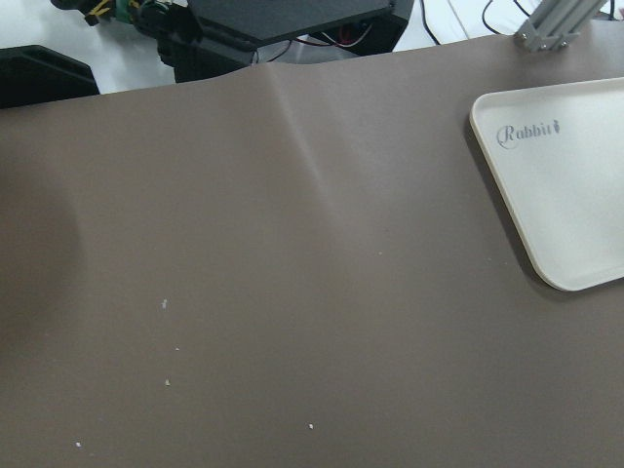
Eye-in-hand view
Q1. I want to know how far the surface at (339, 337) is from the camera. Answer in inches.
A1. about 14.9 in

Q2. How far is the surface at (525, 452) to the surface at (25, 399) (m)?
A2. about 0.390 m

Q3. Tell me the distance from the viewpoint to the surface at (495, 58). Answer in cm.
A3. about 52.8 cm

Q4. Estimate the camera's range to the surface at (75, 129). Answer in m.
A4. about 0.395 m

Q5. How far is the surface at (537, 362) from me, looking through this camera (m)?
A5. about 0.407 m

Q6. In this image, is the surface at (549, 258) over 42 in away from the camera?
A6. no

